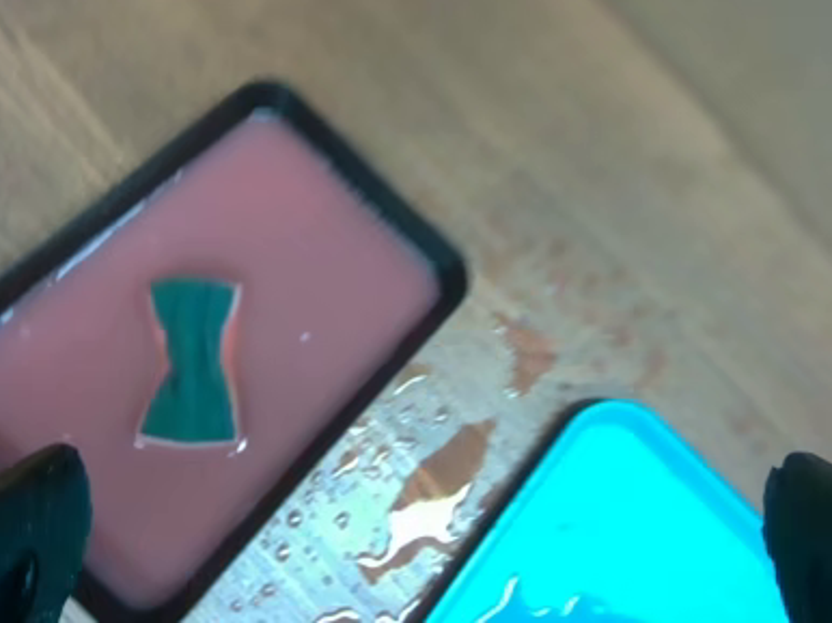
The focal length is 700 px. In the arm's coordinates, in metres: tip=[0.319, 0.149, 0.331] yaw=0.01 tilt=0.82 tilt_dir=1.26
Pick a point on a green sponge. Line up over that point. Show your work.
Green sponge: at (190, 417)
Spot straight below the gripper: (233, 467)
Offset right in the picture ≈ -0.026 m
Offset up in the picture ≈ 0.026 m
Picture right, in the arm's axes = (cos(yaw), sin(yaw)) = (cos(0.01), sin(0.01)) = (1.000, 0.010)
Picture up, in the arm's axes = (-sin(yaw), cos(yaw)) = (-0.010, 1.000)
Move = offset right × picture right + offset up × picture up = -0.026 × (1.000, 0.010) + 0.026 × (-0.010, 1.000) = (-0.026, 0.026) m
Goal = tip + move = (0.319, 0.149) + (-0.026, 0.026) = (0.293, 0.175) m
Distance to move = √((-0.026)² + 0.026²) = 0.037 m
Lined up already (within 0.02 m)? 0.037 ≥ 0.02, so no
